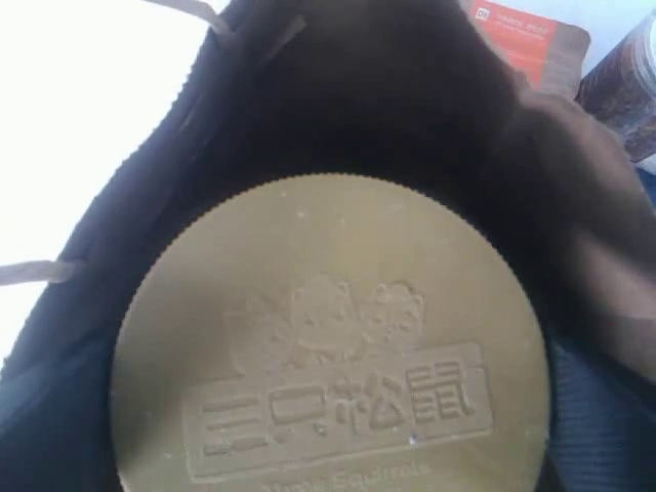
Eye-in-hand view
How far does the camera sit from the embossed lid located at (328,347)? Answer in a sentence. The distance from the camera to the embossed lid located at (328,347) is 0.103 m.
Can you tell how far the point at (402,290) is from the camera? Answer in a sentence. The distance from the camera to the point at (402,290) is 0.105 m.
I'd like to know the distance between the point at (402,290) and the pouch located at (522,32). Answer in a sentence. The actual distance between the point at (402,290) and the pouch located at (522,32) is close to 0.364 m.
How distant is the embossed lid located at (328,347) from the point at (347,412)? Answer in a sentence. Taking depth into account, the point at (347,412) and the embossed lid located at (328,347) are 0.013 m apart.
Give the depth of the pouch located at (522,32) relative to the camera. Answer in a sentence. Relative to the camera, the pouch located at (522,32) sits at a depth of 0.400 m.
At what distance from the camera does the point at (302,233) appear? Answer in a sentence. Along the camera's viewing axis, the point at (302,233) is 0.106 m out.
How much distance lies between the point at (302,233) and the point at (645,68), point to point? Answer in a sentence. The actual distance between the point at (302,233) and the point at (645,68) is close to 0.275 m.
From this vantage point, how far off is the point at (400,303)? Answer in a sentence. The point at (400,303) has a depth from the camera of 0.105 m.
